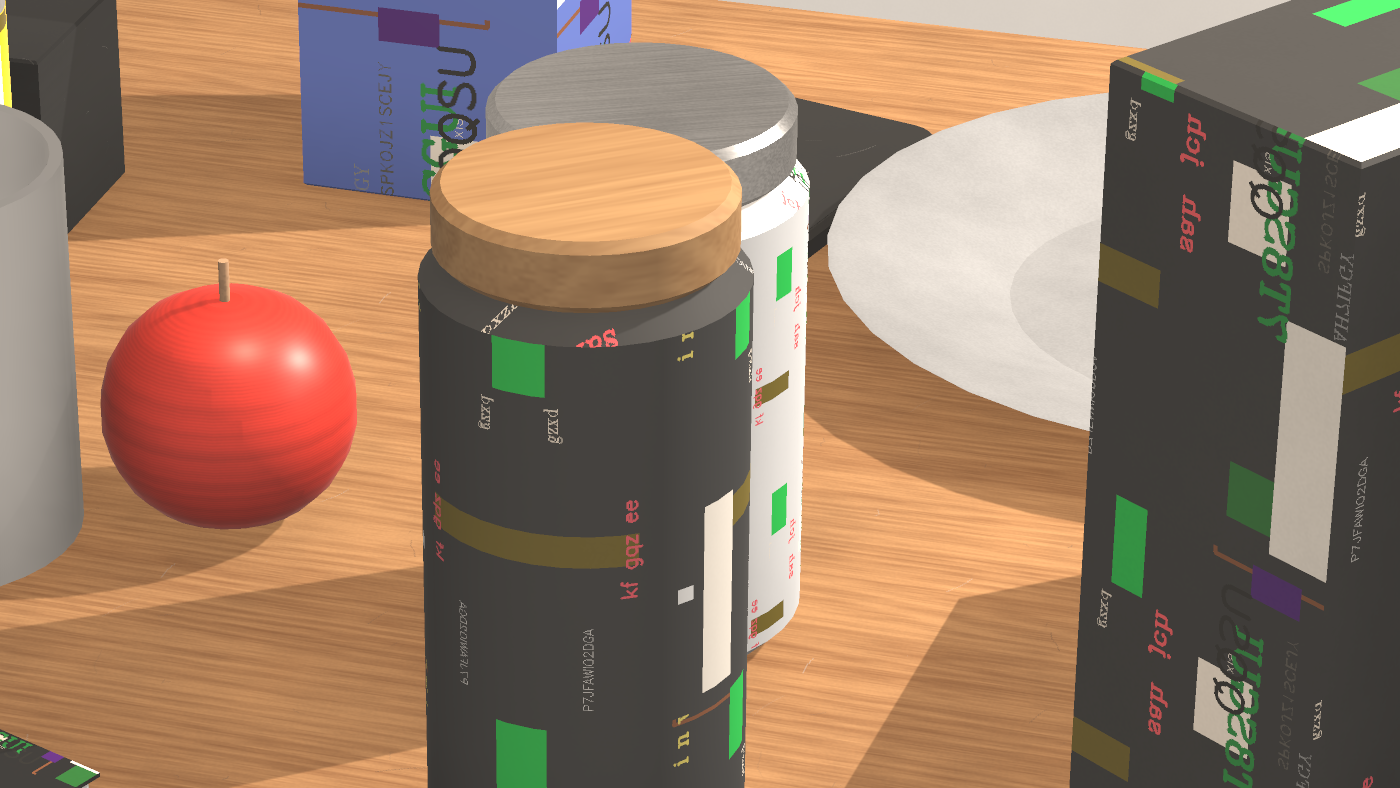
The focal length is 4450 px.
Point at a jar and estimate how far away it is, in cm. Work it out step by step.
Pixel: (585, 462)
Edges: (421, 455), (750, 455)
Apparent size = 750 - 421 = 329 px
Physical size ≈ 6.5 cm
Distance from the camera = focal length * physical size / apparent size = 4450 * 6.5 / 329 = 87.9 cm
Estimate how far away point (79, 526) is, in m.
1.05
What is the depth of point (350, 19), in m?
1.21
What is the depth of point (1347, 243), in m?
0.74
